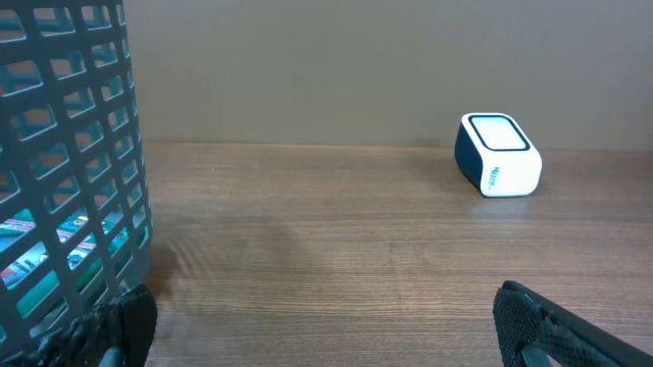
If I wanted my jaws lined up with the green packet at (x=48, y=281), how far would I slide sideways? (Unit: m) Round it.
left 0.16 m
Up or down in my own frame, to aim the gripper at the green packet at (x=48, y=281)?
down
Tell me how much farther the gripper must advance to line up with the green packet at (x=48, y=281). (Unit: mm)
69 mm
